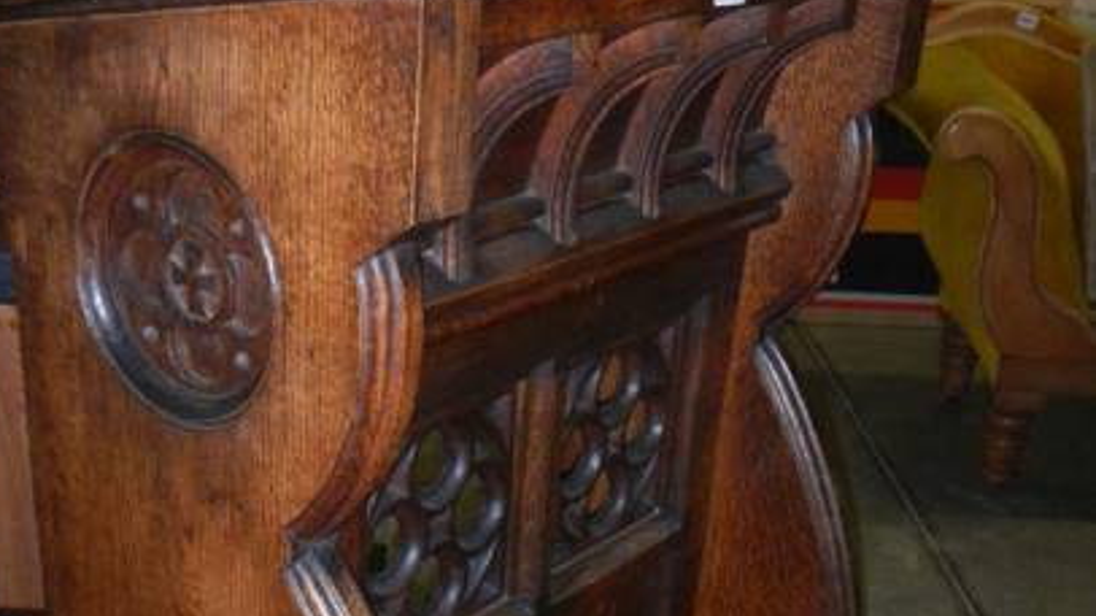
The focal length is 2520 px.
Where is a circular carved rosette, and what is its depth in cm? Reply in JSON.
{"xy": [176, 276], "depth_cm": 156.5}
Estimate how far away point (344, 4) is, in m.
1.392
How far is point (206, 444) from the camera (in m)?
1.589
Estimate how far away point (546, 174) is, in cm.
165.9
